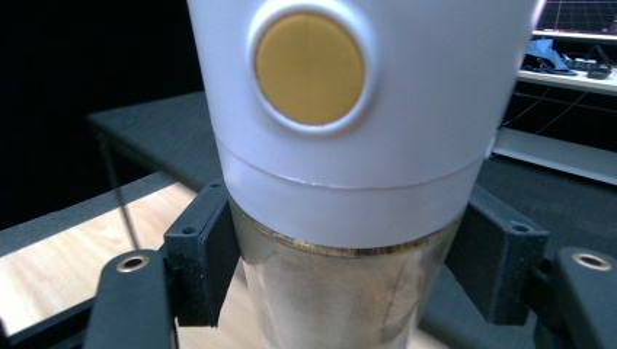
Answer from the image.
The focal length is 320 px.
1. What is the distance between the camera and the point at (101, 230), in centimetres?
Approximately 43.3 centimetres
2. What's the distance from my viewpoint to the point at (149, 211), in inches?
Approximately 18.7 inches
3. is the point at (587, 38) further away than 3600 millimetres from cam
No
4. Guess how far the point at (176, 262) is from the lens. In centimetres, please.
Approximately 6.8 centimetres
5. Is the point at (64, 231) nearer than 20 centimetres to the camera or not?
No
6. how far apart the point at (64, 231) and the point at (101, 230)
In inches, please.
Approximately 1.8 inches
